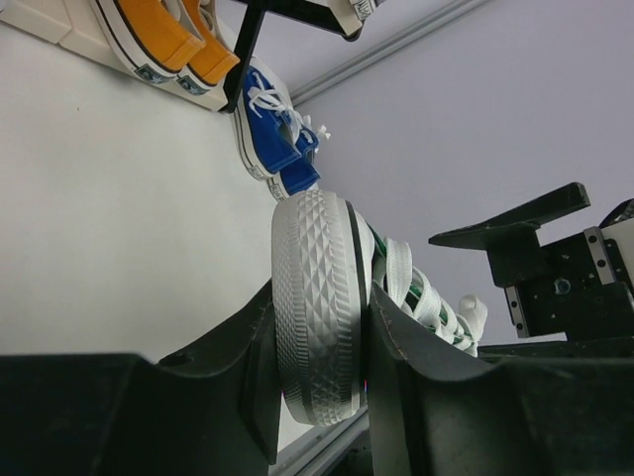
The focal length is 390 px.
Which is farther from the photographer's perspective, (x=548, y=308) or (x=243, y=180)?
(x=243, y=180)

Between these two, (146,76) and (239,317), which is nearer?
(239,317)

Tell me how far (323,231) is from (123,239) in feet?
0.849

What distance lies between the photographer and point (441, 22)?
0.853 metres

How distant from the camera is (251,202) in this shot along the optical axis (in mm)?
547

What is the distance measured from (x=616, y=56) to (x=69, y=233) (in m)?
0.932

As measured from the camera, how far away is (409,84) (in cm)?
87.5

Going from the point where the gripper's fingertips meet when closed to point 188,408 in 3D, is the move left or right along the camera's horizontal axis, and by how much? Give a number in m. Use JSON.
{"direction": "left", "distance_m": 0.018}

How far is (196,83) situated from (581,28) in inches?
30.28

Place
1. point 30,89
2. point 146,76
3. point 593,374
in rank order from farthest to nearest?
point 146,76
point 30,89
point 593,374

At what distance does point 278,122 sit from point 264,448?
55.5 centimetres

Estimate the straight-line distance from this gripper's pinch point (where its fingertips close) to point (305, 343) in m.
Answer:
0.038

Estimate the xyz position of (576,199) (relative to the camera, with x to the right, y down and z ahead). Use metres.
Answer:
(0.200, -0.030, 0.301)

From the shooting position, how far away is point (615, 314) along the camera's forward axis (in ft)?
0.922

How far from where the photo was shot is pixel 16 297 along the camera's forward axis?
0.761 ft

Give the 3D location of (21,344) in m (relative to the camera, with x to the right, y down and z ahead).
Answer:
(-0.178, 0.062, 0.226)

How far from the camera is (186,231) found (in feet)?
1.311

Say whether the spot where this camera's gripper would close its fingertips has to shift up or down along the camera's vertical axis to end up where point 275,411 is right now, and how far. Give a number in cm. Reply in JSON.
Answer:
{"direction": "down", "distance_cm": 3.6}

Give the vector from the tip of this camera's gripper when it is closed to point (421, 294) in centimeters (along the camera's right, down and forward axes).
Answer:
(4.7, 0.8, 3.9)

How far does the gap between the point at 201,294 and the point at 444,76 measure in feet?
2.398

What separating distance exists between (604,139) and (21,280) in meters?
0.885

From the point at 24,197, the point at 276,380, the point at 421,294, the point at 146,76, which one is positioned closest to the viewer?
the point at 276,380

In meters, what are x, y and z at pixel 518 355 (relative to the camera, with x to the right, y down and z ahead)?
(0.143, 0.085, 0.280)

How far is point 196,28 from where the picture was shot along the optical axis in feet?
1.244

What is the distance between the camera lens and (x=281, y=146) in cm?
56.7

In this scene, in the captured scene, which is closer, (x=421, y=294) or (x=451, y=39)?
(x=421, y=294)

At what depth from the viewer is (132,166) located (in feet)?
1.187
